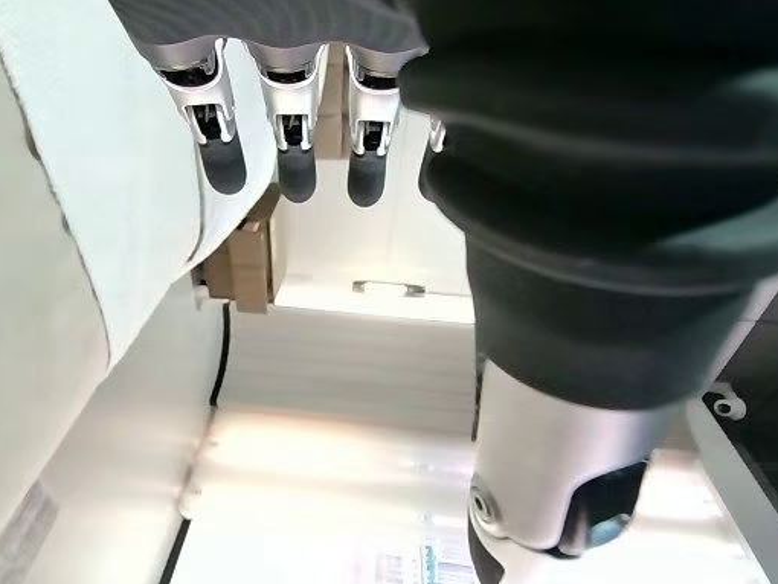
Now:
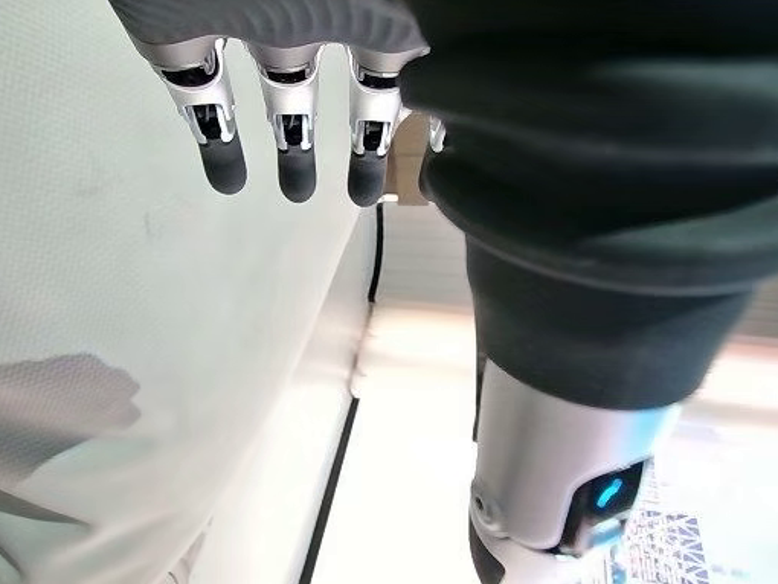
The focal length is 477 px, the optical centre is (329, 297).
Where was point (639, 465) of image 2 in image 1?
on the gripper
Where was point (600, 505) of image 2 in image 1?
on the gripper
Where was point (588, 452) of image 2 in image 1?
on the gripper
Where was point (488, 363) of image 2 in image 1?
on the gripper
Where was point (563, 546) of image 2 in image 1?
on the gripper
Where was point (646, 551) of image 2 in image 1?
out of view
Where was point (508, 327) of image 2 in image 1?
on the gripper
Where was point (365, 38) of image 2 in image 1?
on the gripper
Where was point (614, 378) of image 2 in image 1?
on the gripper
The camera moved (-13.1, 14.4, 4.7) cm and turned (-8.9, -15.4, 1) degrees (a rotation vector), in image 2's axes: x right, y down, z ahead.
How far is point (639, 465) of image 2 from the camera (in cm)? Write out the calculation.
Same point in image 1: it moves with the camera, so can't triangulate
Depth ~ 6.9 cm
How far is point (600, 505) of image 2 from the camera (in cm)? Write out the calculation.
Same point in image 1: it moves with the camera, so can't triangulate
Depth ~ 7.2 cm
